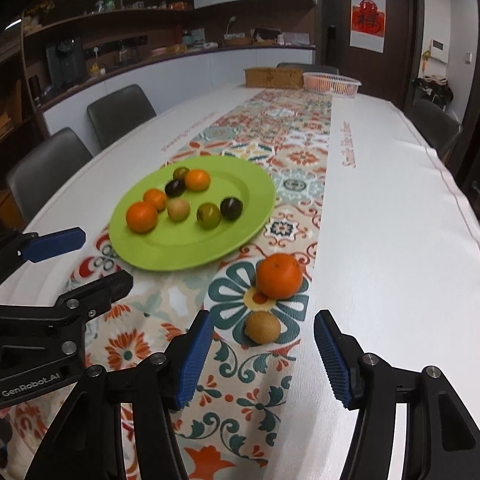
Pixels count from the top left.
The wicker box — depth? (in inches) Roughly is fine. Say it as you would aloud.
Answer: thirty-one inches
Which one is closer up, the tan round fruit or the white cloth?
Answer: the tan round fruit
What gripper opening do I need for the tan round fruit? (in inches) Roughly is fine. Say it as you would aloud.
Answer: one inch
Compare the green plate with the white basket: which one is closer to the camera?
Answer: the green plate
